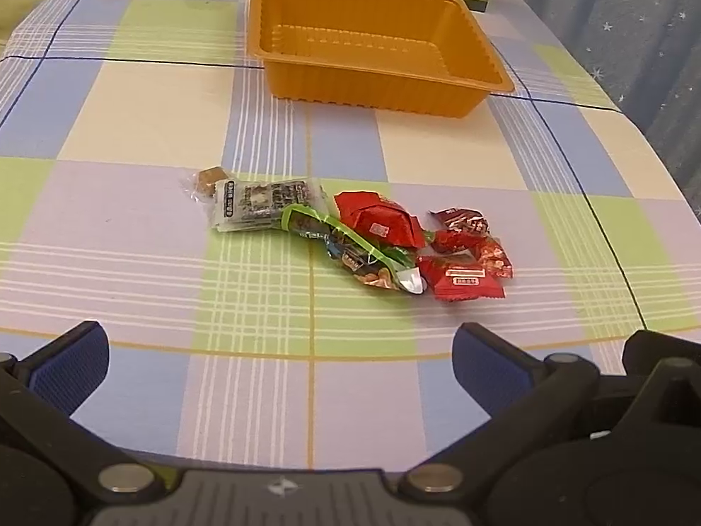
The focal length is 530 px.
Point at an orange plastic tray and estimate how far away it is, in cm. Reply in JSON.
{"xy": [328, 39], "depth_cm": 64.3}
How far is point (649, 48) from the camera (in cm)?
90.5
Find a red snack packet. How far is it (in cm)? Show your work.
Pixel: (363, 212)
Edges: (336, 202), (423, 232)
Size in the image = sqrt((423 - 336)**2 + (232 - 202)**2) = 92 px
Physical size ~ 7.2 cm
Depth = focal length * physical size / size in the image = 530 * 7.2 / 92 = 41.5 cm
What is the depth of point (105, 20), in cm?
63.2
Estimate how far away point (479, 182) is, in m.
0.484
